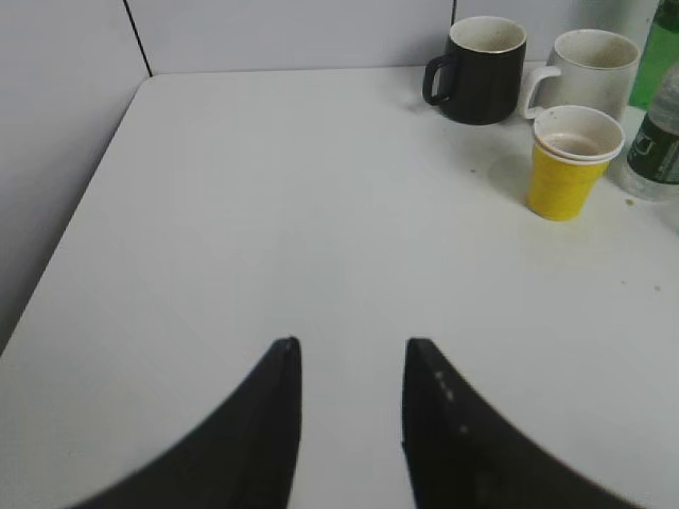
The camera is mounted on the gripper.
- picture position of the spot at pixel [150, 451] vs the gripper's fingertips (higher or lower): lower
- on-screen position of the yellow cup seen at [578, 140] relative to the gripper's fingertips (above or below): above
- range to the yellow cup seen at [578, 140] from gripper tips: 16 in
